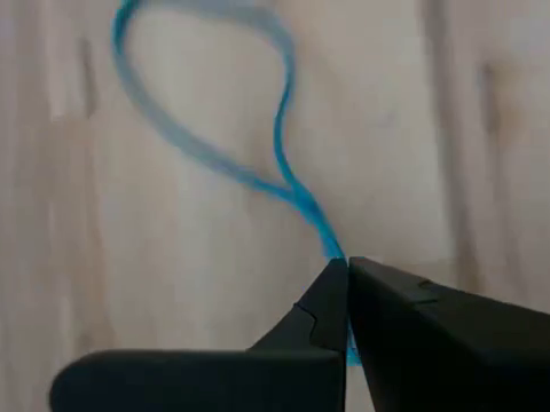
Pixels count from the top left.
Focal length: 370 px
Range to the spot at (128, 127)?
Around 13.6 cm

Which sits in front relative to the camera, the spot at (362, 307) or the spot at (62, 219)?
The spot at (362, 307)

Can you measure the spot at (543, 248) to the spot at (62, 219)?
Around 16.4 cm

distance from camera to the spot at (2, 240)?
Around 14.3 cm

